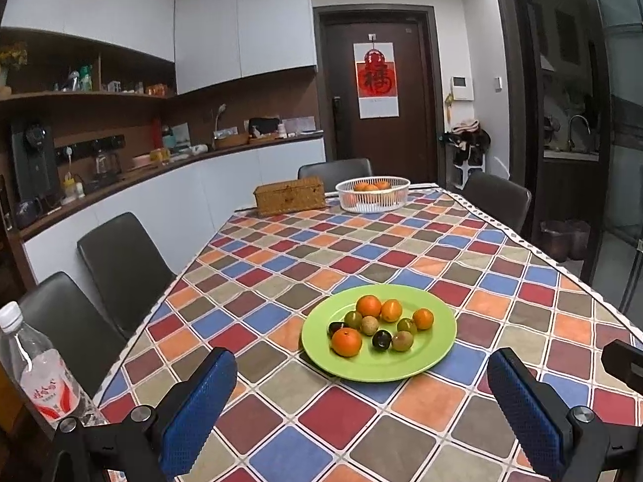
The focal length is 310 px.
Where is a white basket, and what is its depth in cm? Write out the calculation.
Location: (373, 194)
Endpoints: (338, 197), (409, 191)
Apparent size = √((409 − 338)² + (197 − 191)²) = 71 px
Physical size ≈ 24.1 cm
Distance from the camera = focal length × physical size ÷ apparent size = 310 × 24.1 ÷ 71 = 105.2 cm
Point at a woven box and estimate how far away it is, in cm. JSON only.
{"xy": [289, 195], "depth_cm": 105.9}
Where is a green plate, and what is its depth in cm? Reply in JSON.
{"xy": [415, 363], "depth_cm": 36.1}
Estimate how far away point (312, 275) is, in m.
0.629
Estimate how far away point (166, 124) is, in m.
1.929
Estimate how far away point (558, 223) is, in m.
2.086
